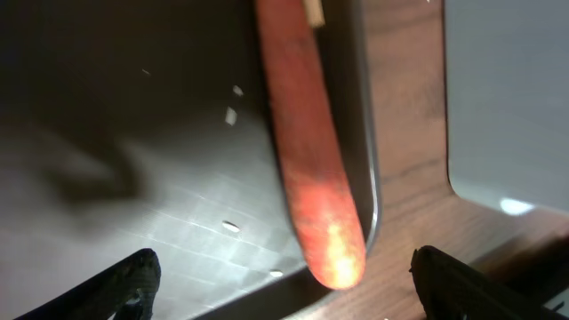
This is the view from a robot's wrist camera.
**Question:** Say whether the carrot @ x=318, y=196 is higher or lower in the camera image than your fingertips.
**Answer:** Higher.

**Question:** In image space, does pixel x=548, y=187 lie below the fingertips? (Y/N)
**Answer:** N.

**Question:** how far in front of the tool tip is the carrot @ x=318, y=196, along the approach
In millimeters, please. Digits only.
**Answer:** 27

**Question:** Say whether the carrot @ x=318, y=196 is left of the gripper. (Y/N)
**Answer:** N.

